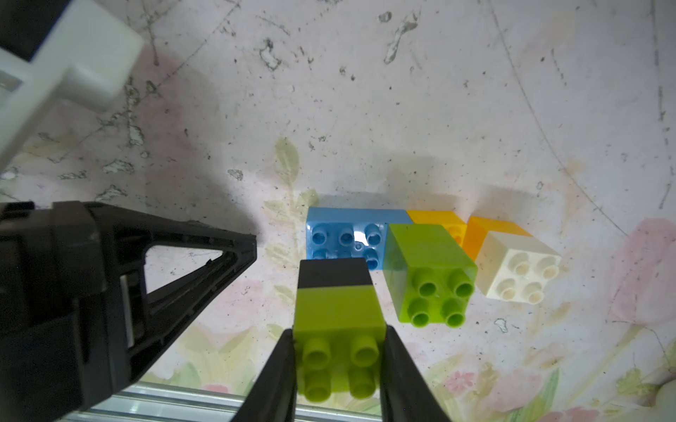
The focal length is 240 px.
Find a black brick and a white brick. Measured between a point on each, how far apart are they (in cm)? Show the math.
Black brick: at (333, 271), depth: about 10.7 cm
White brick: at (516, 262), depth: about 12.6 cm
Difference in the image plane: about 9.7 cm
Depth difference = 12.6 - 10.7 = 1.9 cm
Straight-line distance = sqrt(difference in the image plane^2 + depth difference^2) = sqrt(9.7^2 + 1.9^2) = 9.9 cm
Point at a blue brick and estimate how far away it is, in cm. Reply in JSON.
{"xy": [344, 234], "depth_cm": 13.9}
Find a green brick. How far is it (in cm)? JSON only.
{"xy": [338, 310], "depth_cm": 8.8}
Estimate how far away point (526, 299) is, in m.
0.13
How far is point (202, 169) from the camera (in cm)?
14.4
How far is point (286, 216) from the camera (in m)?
0.16
